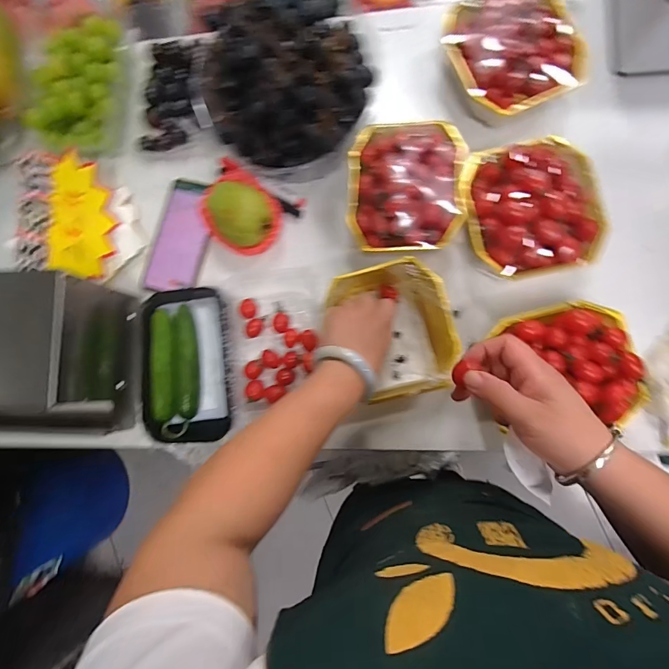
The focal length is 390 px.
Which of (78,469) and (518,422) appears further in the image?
(78,469)

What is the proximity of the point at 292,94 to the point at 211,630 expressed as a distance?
47.8cm

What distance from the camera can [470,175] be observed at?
0.458 metres

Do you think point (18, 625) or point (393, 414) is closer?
point (393, 414)

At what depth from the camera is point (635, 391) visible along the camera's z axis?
40.7 centimetres

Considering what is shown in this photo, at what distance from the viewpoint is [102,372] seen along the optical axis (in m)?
0.489

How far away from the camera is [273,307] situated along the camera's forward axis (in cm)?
51.1

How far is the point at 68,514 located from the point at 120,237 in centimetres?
91.2

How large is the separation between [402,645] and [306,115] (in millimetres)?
474

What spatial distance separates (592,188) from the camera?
1.444 feet

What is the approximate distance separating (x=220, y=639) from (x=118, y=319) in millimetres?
430

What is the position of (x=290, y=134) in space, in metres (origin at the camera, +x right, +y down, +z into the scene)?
(-0.053, -0.238, 0.470)

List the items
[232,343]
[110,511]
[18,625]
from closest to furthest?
[232,343]
[18,625]
[110,511]

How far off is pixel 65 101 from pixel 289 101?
0.330 metres

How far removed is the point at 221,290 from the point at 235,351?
0.259 feet

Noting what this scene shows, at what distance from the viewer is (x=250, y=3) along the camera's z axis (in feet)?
1.430

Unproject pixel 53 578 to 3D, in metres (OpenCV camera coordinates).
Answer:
(-0.758, 0.659, 1.020)

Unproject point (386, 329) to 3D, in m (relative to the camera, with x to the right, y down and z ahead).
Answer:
(0.056, -0.005, 0.425)

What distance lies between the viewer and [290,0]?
0.442m

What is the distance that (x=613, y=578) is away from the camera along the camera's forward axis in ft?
0.660

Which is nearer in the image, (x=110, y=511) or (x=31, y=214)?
(x=31, y=214)

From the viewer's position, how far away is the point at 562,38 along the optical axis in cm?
45.7

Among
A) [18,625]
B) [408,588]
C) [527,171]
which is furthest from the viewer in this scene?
[18,625]
